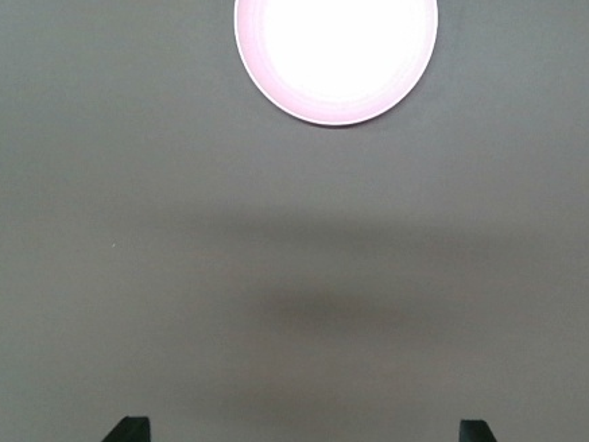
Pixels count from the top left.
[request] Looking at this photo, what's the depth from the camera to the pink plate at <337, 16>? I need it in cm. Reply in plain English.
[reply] Roughly 52.4 centimeters.
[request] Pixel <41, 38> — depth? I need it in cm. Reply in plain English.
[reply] Somewhere near 57.6 centimeters.
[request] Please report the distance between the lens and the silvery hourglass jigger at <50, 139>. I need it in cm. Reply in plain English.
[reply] I'd need a view that shows the silvery hourglass jigger, and this one doesn't.
